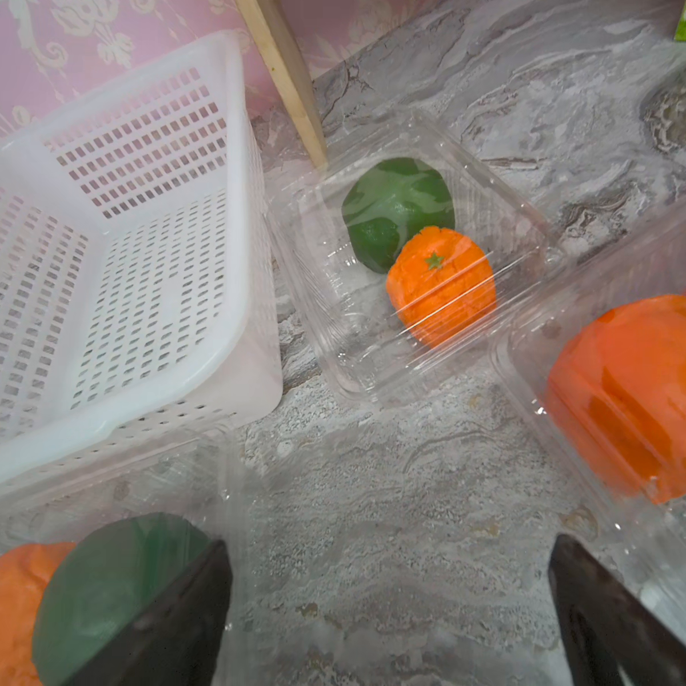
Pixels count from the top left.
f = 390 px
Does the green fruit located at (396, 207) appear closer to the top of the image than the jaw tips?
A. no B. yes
B.
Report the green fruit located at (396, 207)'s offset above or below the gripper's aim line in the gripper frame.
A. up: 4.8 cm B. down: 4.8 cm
A.
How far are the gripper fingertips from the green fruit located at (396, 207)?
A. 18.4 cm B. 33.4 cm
A.
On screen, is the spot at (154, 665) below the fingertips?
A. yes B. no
A.
